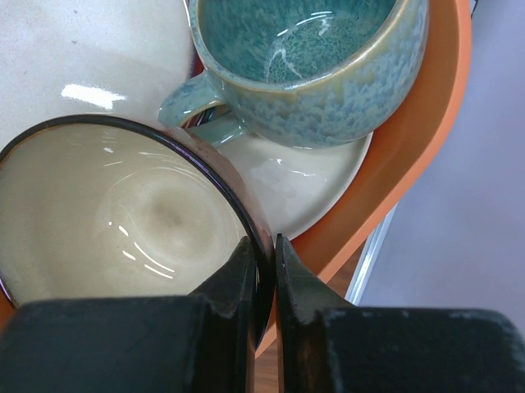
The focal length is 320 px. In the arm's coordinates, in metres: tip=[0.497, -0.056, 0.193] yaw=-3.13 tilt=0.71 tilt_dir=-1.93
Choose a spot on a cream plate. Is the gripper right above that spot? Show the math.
Cream plate: pixel (287, 175)
Spot straight below the gripper: (234, 203)
Offset right in the image ~ 0.030 m
Offset up in the image ~ 0.021 m
Image right, in the arm's axes = (cos(yaw), sin(yaw)) = (cos(-3.13), sin(-3.13)) = (-1.000, -0.012)
Image up, in the arm's axes = (-sin(yaw), cos(yaw)) = (0.012, -1.000)
Move = offset right * image right + offset up * image up = 0.030 * (-1.000, -0.012) + 0.021 * (0.012, -1.000) = (-0.030, -0.021) m
Goal = tip + move = (0.497, -0.056) + (-0.030, -0.021) = (0.467, -0.077) m
Distance to move = sqrt((-0.030)**2 + (-0.021)**2) = 0.037 m
Lined up (within 0.02 m)? 0.037 >= 0.02, so no
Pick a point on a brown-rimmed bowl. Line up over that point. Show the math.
Brown-rimmed bowl: pixel (124, 222)
Spot straight below the gripper: (234, 203)
Offset right in the image ~ -0.066 m
Offset up in the image ~ 0.002 m
Image right, in the arm's axes = (cos(yaw), sin(yaw)) = (cos(-3.13), sin(-3.13)) = (-1.000, -0.012)
Image up, in the arm's axes = (-sin(yaw), cos(yaw)) = (0.012, -1.000)
Move = offset right * image right + offset up * image up = -0.066 * (-1.000, -0.012) + 0.002 * (0.012, -1.000) = (0.066, -0.001) m
Goal = tip + move = (0.497, -0.056) + (0.066, -0.001) = (0.563, -0.057) m
Distance to move = sqrt(0.066**2 + (-0.001)**2) = 0.066 m
Lined up before the move (within 0.02 m)? 0.066 >= 0.02, so no
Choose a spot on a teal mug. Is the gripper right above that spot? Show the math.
Teal mug: pixel (312, 49)
Spot straight below the gripper: (234, 203)
Offset right in the image ~ 0.048 m
Offset up in the image ~ 0.097 m
Image right, in the arm's axes = (cos(yaw), sin(yaw)) = (cos(-3.13), sin(-3.13)) = (-1.000, -0.012)
Image up, in the arm's axes = (-sin(yaw), cos(yaw)) = (0.012, -1.000)
Move = offset right * image right + offset up * image up = 0.048 * (-1.000, -0.012) + 0.097 * (0.012, -1.000) = (-0.047, -0.098) m
Goal = tip + move = (0.497, -0.056) + (-0.047, -0.098) = (0.450, -0.154) m
Distance to move = sqrt((-0.047)**2 + (-0.098)**2) = 0.109 m
Lined up (within 0.02 m)? 0.109 >= 0.02, so no
